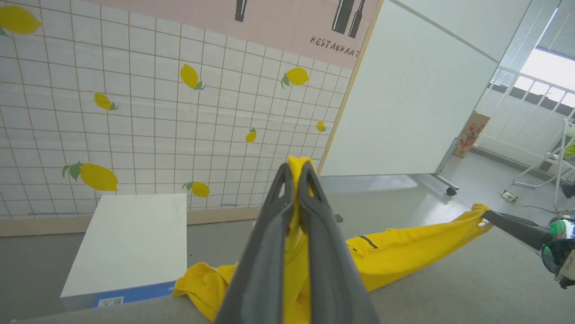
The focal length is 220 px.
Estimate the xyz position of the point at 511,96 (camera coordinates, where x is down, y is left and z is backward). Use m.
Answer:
(-0.726, -2.793, -2.592)

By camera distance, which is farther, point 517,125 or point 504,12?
point 517,125

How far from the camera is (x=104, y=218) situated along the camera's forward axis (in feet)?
1.77

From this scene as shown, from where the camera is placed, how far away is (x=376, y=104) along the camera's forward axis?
103.3 cm

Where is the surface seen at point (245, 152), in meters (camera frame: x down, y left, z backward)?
(-0.007, 0.131, -0.689)

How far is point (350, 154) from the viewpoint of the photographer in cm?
113.6

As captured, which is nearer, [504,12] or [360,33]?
[360,33]

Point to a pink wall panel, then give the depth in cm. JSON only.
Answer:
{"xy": [291, 23], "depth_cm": 54.8}

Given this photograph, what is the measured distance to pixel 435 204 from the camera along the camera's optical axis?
1.33 metres

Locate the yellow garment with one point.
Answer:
(404, 248)

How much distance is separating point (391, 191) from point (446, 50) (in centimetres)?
80.5

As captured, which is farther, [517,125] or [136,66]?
[517,125]

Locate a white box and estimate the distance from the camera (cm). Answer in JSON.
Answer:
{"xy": [130, 233], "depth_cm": 52.2}

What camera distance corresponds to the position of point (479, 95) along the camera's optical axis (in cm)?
132.9

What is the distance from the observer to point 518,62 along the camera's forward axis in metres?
2.48

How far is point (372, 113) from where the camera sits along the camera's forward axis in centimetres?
104.9

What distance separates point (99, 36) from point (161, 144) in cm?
26.6

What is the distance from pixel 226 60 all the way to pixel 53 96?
1.233 ft

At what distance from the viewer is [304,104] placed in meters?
0.68

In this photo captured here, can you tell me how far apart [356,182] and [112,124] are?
119.9 centimetres
